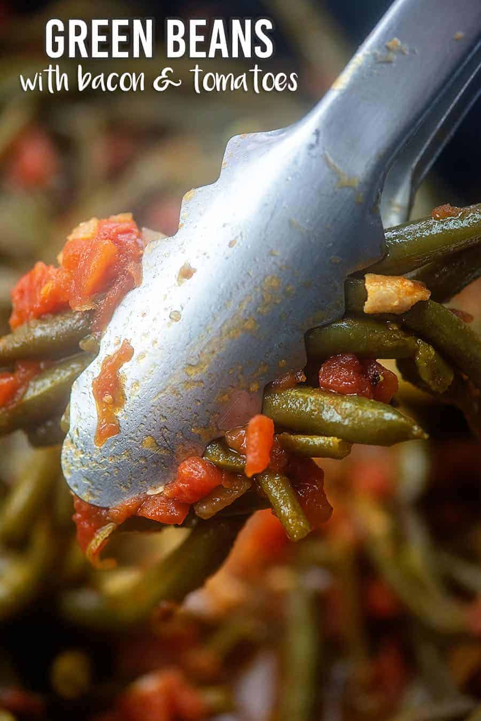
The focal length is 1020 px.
* **the green bean located at (155, 580) width (real):** 8 millimeters.
